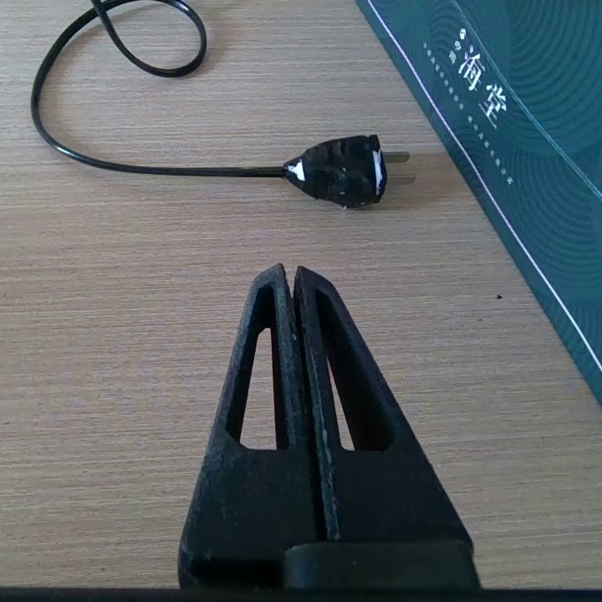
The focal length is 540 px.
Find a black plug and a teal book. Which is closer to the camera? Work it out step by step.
Black plug: pixel (338, 172), depth ~ 25.5 cm
Teal book: pixel (598, 101), depth ~ 20.4 cm
Comparison: 20.4 < 25.5
Closer: teal book
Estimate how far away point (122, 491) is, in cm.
20.9
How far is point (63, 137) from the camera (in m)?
0.279
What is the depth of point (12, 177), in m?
0.266
